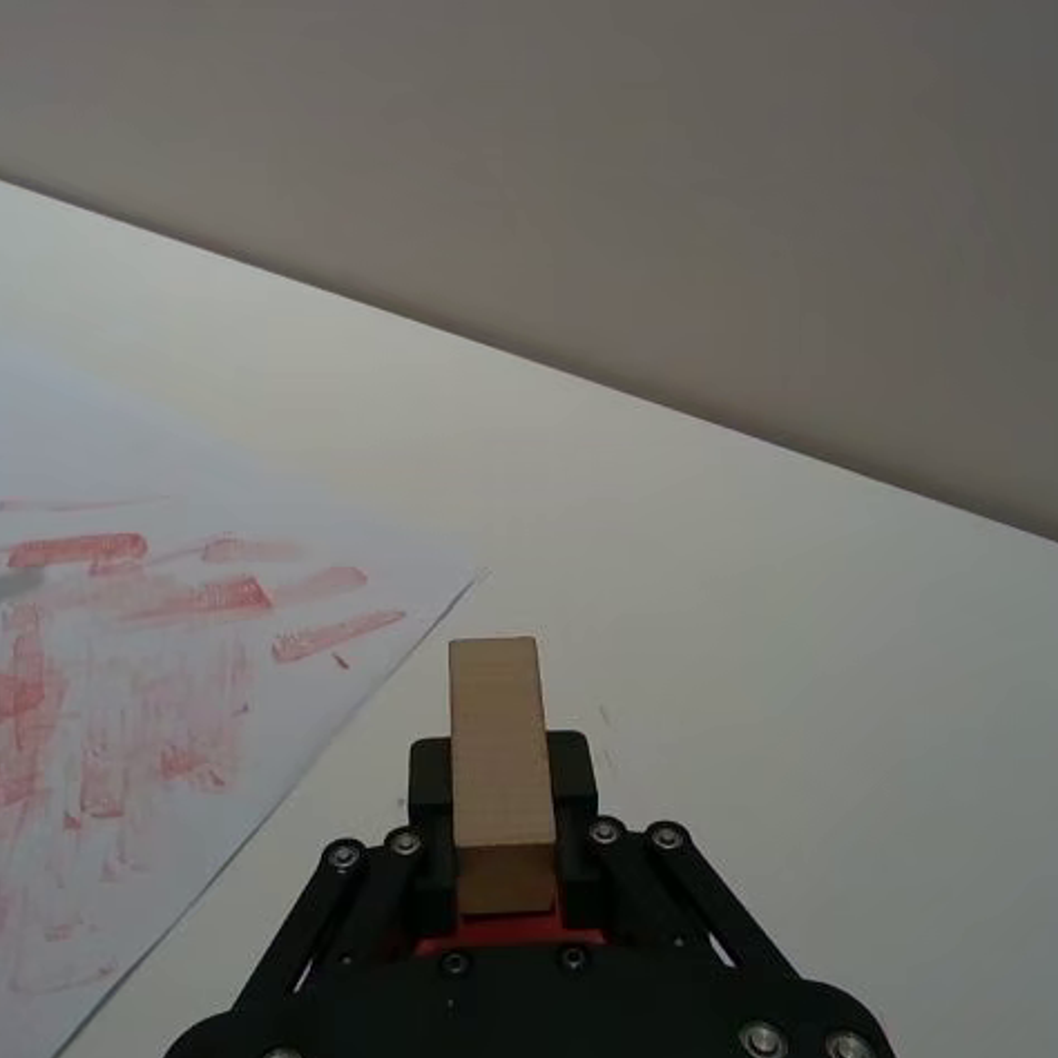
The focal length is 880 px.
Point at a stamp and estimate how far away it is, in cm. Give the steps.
Pixel: (498, 755)
Edge pixels: (494, 639), (508, 911)
Size in pixels = √((508 − 494)² + (911 − 639)²) = 272 px
Actual size ≈ 4.8 cm
Distance from the camera = focal length × actual size / size in pixels = 880 × 4.8 / 272 = 15.5 cm
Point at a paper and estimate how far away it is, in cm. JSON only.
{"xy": [97, 670], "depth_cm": 24.0}
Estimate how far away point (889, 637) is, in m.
0.28
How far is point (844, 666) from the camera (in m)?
0.27
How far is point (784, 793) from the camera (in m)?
0.23
